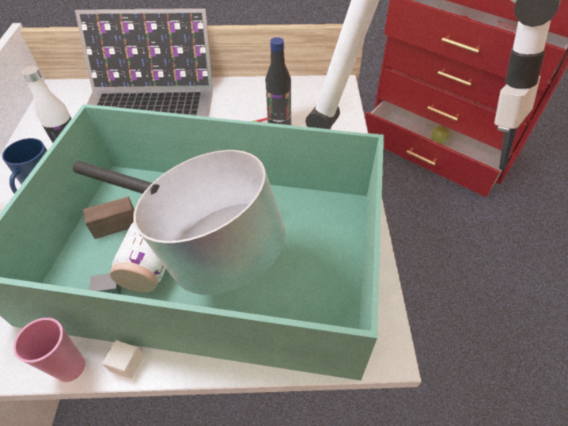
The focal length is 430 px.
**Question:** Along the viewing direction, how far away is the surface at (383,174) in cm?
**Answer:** 181.5

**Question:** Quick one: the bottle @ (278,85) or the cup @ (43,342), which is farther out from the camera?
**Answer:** bottle

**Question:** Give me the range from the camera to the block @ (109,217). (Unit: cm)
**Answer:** 83.2

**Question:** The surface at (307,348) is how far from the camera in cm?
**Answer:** 61.4

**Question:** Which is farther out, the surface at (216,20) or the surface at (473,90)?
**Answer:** surface at (216,20)

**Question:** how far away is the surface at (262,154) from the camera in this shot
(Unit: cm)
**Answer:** 87.9

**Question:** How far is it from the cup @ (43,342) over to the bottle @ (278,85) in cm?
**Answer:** 66.1

